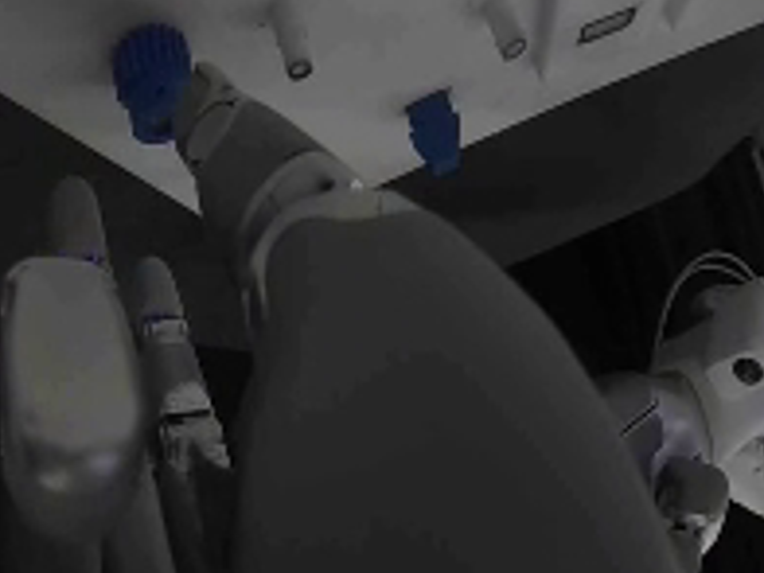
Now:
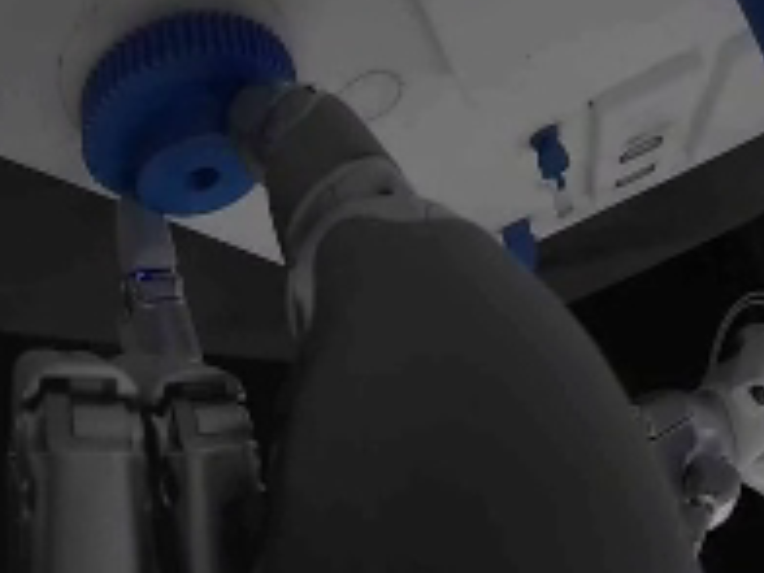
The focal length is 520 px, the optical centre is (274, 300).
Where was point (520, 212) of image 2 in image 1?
[434, 74]
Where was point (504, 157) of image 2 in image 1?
out of view
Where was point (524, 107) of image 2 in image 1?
out of view
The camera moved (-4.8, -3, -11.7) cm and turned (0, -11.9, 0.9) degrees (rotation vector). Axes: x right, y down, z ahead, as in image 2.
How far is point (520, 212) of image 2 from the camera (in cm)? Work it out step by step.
In image 1: (434, 74)
Lens distortion: too large to triangulate
Depth by eye ≈ 29.0 cm
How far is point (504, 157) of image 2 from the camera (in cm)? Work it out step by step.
In image 1: out of view, so can't triangulate
Depth by eye ≈ 22.1 cm
